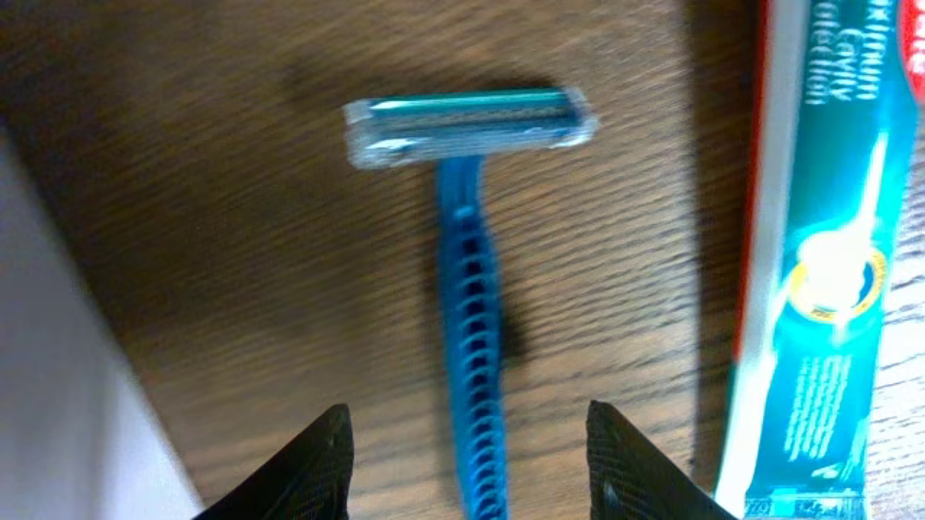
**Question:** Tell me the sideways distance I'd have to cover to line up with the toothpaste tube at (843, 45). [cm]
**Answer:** 6.2cm right

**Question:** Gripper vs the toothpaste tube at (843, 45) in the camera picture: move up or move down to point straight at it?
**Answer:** Up

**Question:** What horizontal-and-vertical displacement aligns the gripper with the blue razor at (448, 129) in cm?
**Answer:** 0.2cm left, 5.7cm up

